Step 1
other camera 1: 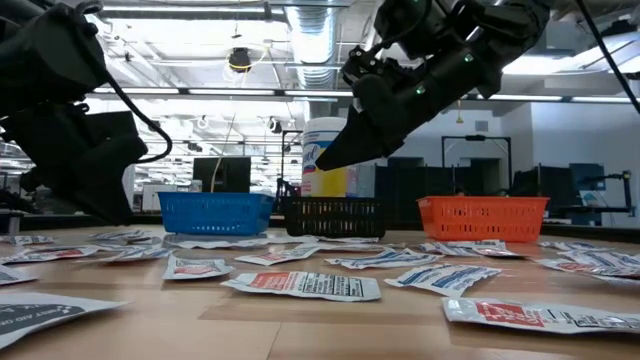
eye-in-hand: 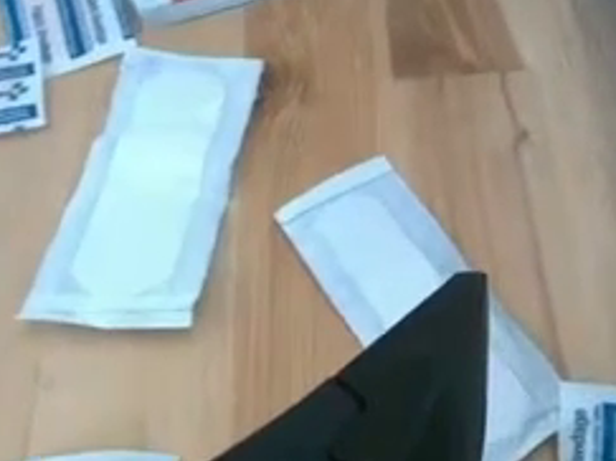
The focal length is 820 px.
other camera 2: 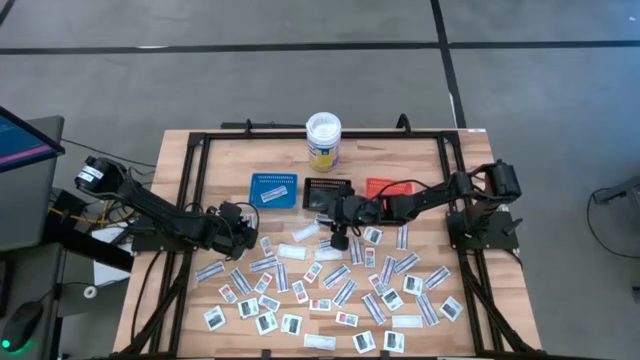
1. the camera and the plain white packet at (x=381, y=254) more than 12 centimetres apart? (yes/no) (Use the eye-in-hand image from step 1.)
Yes.
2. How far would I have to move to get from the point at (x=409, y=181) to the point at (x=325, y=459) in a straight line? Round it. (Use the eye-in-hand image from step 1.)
About 16 centimetres, straight-line.
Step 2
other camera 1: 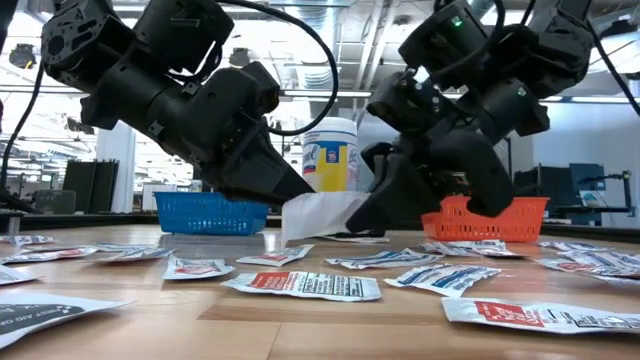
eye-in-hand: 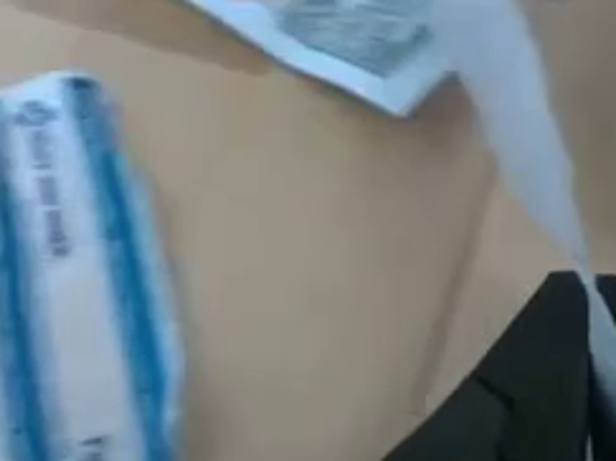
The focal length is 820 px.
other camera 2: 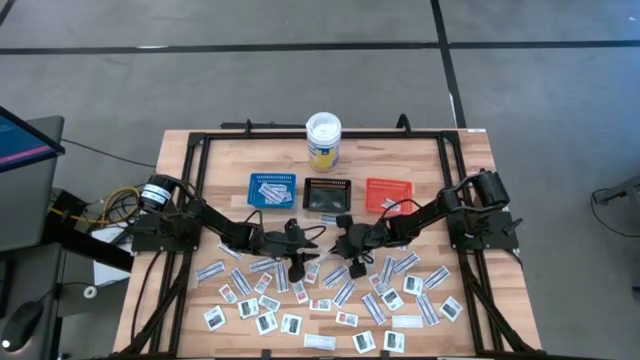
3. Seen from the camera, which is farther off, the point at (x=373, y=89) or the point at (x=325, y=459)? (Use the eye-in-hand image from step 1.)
Probably the point at (x=373, y=89).
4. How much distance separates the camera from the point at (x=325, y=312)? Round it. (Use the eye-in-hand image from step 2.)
Its depth is about 13 centimetres.
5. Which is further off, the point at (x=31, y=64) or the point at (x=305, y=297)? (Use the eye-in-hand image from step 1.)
The point at (x=31, y=64) is deeper.
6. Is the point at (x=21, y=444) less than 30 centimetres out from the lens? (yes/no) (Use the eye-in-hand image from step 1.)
Yes.
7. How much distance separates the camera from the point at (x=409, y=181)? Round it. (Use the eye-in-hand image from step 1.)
The camera is 22 centimetres from the point at (x=409, y=181).
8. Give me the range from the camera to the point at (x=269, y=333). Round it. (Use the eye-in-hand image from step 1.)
20 centimetres.
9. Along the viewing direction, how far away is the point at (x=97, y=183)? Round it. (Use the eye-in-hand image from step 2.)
14 centimetres or so.
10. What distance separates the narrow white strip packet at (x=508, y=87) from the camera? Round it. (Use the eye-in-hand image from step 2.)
It's 14 centimetres away.
